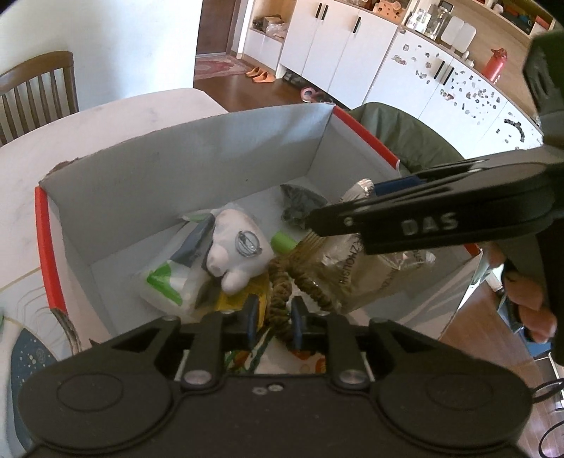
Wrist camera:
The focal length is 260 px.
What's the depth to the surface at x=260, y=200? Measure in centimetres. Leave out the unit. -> 28.8
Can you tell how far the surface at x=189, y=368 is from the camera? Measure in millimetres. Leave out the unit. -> 62
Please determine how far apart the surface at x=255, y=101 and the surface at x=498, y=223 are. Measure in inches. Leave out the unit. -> 84.3
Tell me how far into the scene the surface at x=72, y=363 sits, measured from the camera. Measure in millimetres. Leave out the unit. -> 52
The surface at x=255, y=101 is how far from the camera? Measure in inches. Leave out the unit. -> 74.0
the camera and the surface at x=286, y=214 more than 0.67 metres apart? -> No.
